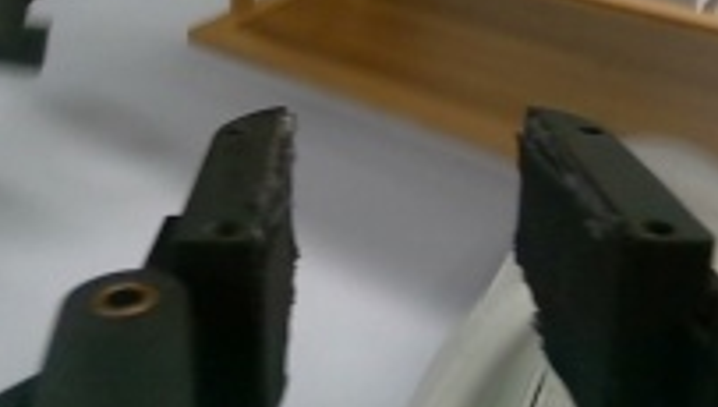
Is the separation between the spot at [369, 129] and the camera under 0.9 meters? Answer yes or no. yes
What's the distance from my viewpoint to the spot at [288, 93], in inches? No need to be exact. 18 inches
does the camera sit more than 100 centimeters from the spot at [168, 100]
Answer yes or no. no
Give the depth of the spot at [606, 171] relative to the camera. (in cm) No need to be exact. 9 centimeters
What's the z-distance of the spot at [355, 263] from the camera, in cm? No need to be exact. 34 centimeters
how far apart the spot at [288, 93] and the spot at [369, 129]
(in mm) 61 millimeters
